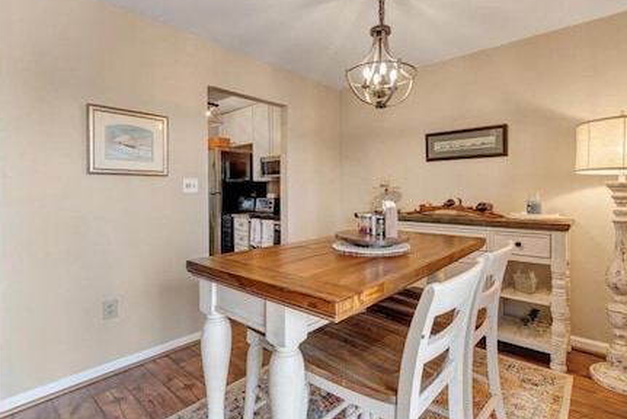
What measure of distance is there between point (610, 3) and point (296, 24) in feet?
6.76

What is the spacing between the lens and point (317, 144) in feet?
12.0

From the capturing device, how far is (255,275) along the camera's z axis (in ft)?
3.56

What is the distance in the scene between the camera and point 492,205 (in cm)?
263

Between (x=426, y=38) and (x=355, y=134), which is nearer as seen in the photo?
(x=426, y=38)

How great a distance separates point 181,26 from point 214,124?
108 inches

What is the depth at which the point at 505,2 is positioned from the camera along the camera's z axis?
1.99 meters

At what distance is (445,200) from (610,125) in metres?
1.36

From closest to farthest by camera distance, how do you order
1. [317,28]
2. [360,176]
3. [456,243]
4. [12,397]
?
[456,243], [12,397], [317,28], [360,176]

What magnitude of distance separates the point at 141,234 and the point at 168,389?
1.00m

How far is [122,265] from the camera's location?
7.70ft

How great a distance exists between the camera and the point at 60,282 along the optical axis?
2.10 m

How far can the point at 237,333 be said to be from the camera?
2840mm

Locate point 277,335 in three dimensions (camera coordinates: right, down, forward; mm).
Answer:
(-101, 371, 1035)

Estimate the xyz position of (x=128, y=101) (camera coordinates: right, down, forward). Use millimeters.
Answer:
(-1210, -729, 2313)

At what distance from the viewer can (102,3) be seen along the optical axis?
7.15ft

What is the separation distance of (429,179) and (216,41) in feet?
7.15

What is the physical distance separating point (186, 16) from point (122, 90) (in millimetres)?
662

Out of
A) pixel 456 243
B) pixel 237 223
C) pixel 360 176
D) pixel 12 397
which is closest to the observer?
pixel 456 243

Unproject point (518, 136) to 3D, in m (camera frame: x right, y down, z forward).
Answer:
(1.64, -0.59, 2.53)

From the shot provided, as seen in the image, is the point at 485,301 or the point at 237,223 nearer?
the point at 485,301

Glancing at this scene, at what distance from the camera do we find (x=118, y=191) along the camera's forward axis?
2.31 metres
